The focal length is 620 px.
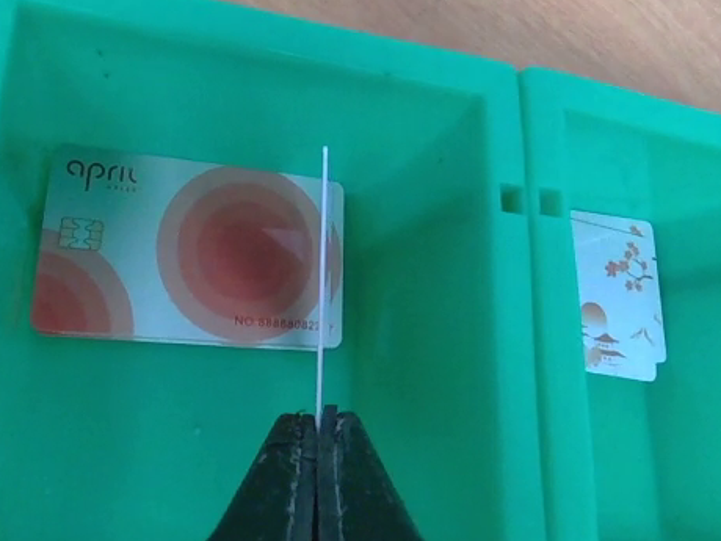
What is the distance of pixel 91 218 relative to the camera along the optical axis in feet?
0.557

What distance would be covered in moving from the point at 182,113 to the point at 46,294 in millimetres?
62

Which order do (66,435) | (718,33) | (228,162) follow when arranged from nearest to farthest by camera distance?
1. (66,435)
2. (228,162)
3. (718,33)

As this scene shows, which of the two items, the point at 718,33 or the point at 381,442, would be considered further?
the point at 718,33

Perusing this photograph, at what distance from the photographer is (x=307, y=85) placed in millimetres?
139

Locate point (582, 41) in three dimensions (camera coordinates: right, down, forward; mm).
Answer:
(99, -102, 275)

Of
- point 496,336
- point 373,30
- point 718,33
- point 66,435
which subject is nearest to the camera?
point 496,336

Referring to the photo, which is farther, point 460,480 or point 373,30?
point 373,30

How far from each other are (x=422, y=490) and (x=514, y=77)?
0.336ft

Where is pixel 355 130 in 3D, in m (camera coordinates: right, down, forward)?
(-0.002, -0.037, 0.163)

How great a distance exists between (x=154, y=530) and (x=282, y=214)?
0.098 meters

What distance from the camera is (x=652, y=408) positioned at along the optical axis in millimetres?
242

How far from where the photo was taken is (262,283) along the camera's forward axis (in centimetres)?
18.5

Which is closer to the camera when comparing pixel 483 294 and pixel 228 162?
pixel 483 294

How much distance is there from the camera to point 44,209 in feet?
0.539

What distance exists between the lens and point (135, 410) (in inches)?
6.81

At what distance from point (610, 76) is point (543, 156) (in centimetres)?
16.1

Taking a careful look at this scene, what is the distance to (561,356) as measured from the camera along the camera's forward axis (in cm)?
13.7

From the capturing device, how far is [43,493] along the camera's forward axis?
0.159 meters

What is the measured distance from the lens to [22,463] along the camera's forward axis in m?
0.158

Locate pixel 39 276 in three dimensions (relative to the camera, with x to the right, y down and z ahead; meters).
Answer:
(-0.087, 0.002, 0.161)

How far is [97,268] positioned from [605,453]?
0.186 metres

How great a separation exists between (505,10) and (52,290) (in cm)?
21.1
